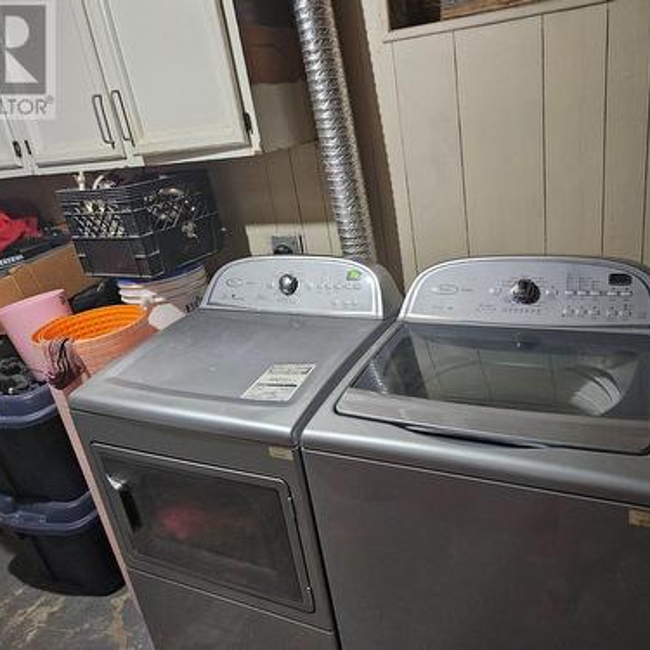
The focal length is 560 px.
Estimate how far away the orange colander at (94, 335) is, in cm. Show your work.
Endpoints: (35, 346), (150, 311)
True size: about 34.8 cm
Apparent size = sqrt((150 - 35)^2 + (346 - 311)^2) = 120 px
Distance = focal length * true size / apparent size = 560 * 34.8 / 120 = 162.4 cm
